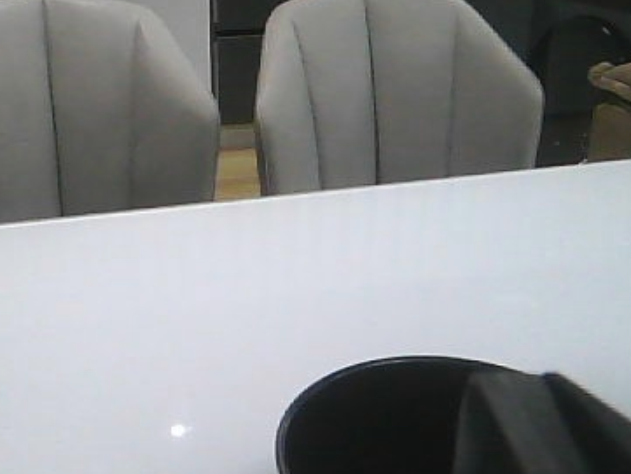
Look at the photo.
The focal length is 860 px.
Depth of point x=596, y=128 from the viewer?
approx. 6.1 feet

Depth of point x=154, y=91 from the viewer?
approx. 4.0 feet

Depth of point x=187, y=411 from the viewer?
approx. 1.9 feet

Depth of point x=119, y=76 from the viewer?
approx. 4.0 feet

Depth of point x=595, y=424 from the viewer?
approx. 0.3 feet

Depth of point x=399, y=123 from the viewer?
approx. 4.6 feet

Tell me how far into the scene point x=229, y=249 sits, measured from the camera.
approx. 2.7 feet

How far do you reckon point x=595, y=424 is from point x=399, y=123?
approx. 4.3 feet

